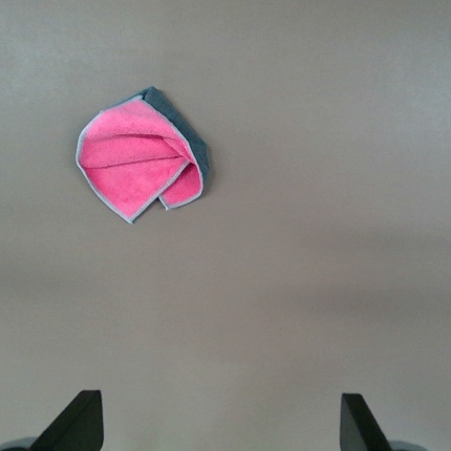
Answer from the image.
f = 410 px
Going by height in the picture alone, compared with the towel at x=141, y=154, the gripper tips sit lower.
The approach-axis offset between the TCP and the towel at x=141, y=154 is 36.7 cm.
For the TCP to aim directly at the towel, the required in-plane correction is 12.6 cm to the left and 14.3 cm up.
